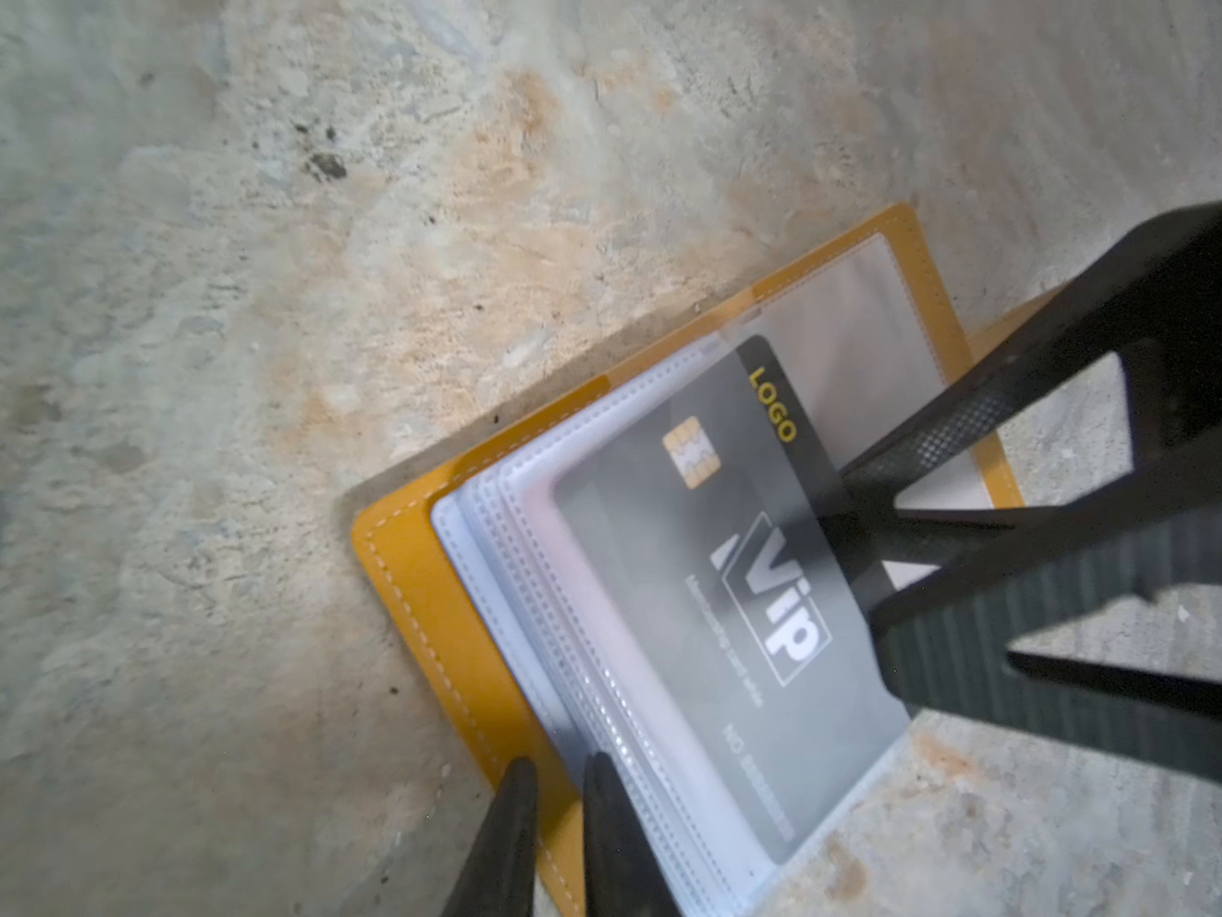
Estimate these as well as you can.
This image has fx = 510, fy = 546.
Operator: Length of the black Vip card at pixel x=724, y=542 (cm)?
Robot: 8.5 cm
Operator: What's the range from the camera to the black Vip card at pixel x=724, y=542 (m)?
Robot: 0.100 m
